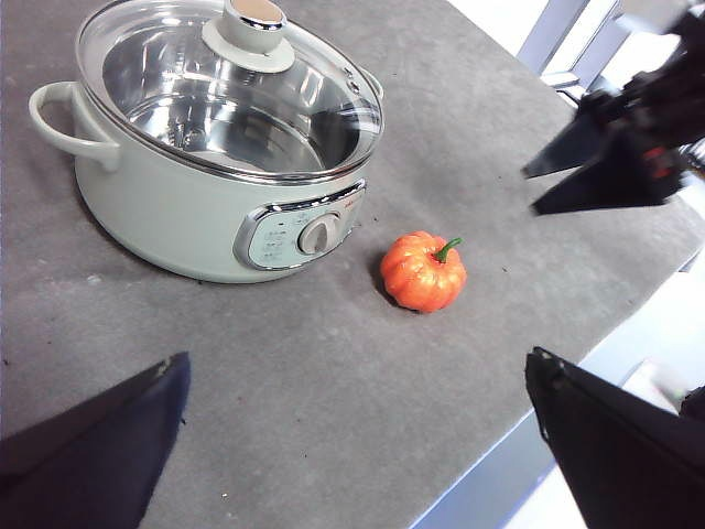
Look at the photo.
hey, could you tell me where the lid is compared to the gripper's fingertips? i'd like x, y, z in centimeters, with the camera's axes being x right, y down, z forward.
(-7.3, -17.2, 37.0)
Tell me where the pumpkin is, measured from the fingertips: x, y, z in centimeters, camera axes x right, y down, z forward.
(6.1, -1.7, 34.1)
